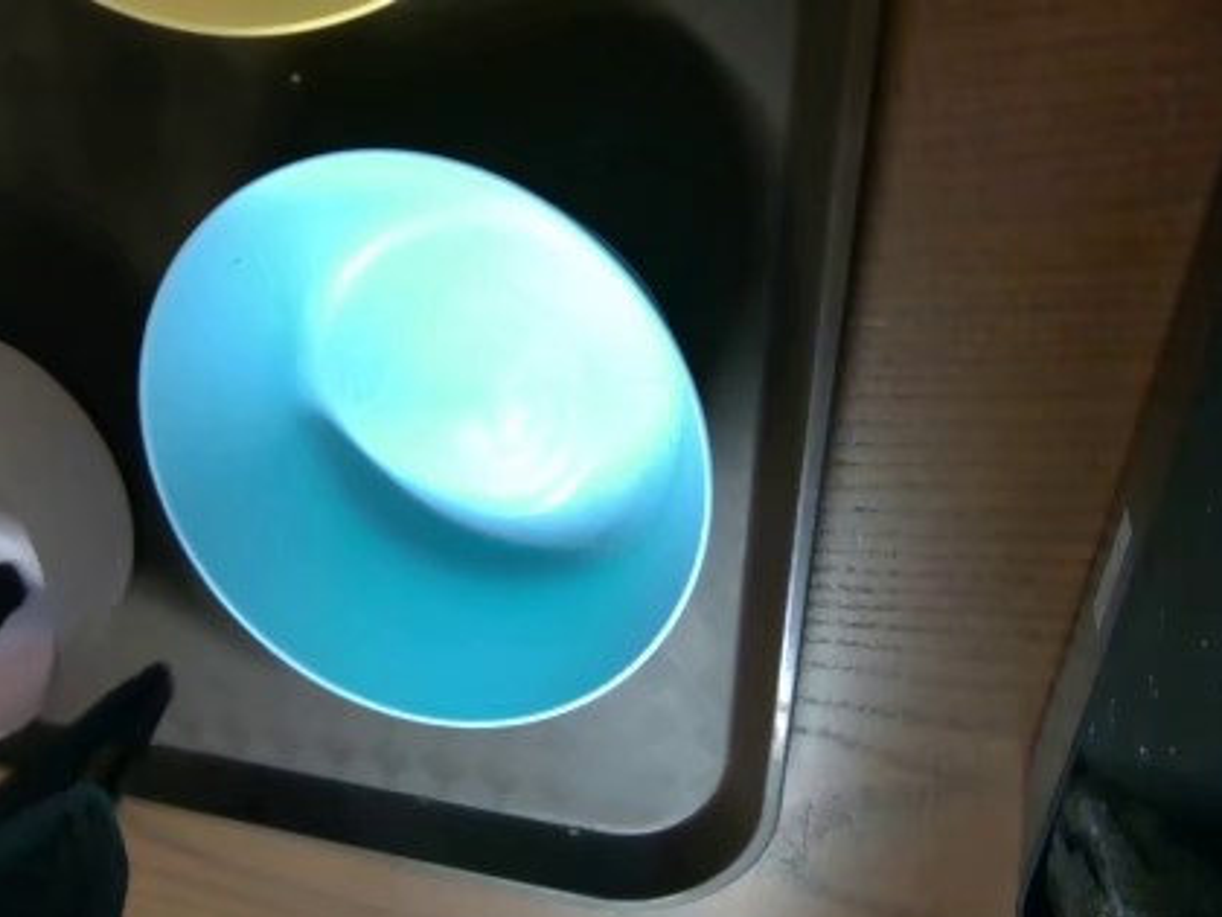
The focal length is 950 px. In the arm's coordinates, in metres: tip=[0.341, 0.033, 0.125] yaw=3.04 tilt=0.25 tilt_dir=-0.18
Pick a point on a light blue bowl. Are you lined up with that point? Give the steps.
Light blue bowl: at (464, 627)
Going straight down, the gripper lands at: (691, 513)
Error right in the picture: about -0.055 m
Error up in the picture: about -0.044 m
Picture right, in the arm's axes = (cos(yaw), sin(yaw)) = (cos(3.04), sin(3.04)) = (-0.995, 0.101)
Picture up, in the arm's axes = (-sin(yaw), cos(yaw)) = (-0.101, -0.995)
Move = error right * picture right + error up * picture up = -0.055 * (-0.995, 0.101) + (-0.044) * (-0.101, -0.995) = (0.059, 0.038) m
Goal = tip + move = (0.341, 0.033) + (0.059, 0.038) = (0.400, 0.071) m
Distance to move = sqrt(0.059^2 + 0.038^2) = 0.070 m
Lined up (within 0.02 m)? 0.070 >= 0.02, so no
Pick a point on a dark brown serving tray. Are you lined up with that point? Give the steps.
Dark brown serving tray: at (74, 126)
Going straight down, the gripper lands at: (691, 513)
Error right in the picture: about -0.157 m
Error up in the picture: about 0.066 m
Picture right, in the arm's axes = (cos(yaw), sin(yaw)) = (cos(3.04), sin(3.04)) = (-0.995, 0.101)
Picture up, in the arm's axes = (-sin(yaw), cos(yaw)) = (-0.101, -0.995)
Move = error right * picture right + error up * picture up = -0.157 * (-0.995, 0.101) + 0.066 * (-0.101, -0.995) = (0.150, -0.082) m
Goal = tip + move = (0.341, 0.033) + (0.150, -0.082) = (0.491, -0.049) m
Distance to move = sqrt(0.150^2 + (-0.082)^2) = 0.171 m
Lined up (within 0.02 m)? 0.171 >= 0.02, so no
